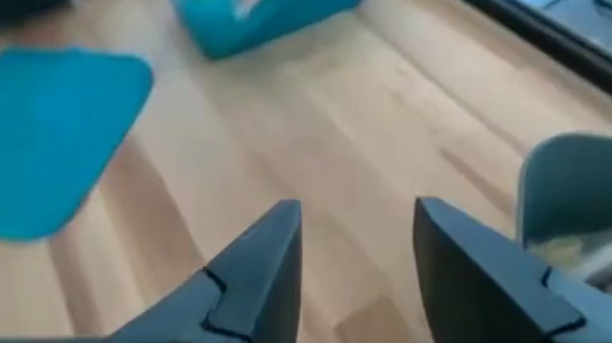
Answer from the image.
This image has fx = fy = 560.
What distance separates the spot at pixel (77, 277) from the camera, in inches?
That's 14.4 inches.

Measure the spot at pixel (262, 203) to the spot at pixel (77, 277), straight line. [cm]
Approximately 12.8 centimetres.

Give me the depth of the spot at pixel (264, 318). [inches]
Roughly 2.6 inches.

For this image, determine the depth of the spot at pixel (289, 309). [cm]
The camera is 8.8 centimetres from the spot at pixel (289, 309).

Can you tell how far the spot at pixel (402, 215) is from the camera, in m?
It's 0.369 metres away.

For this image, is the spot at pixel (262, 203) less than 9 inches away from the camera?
nope

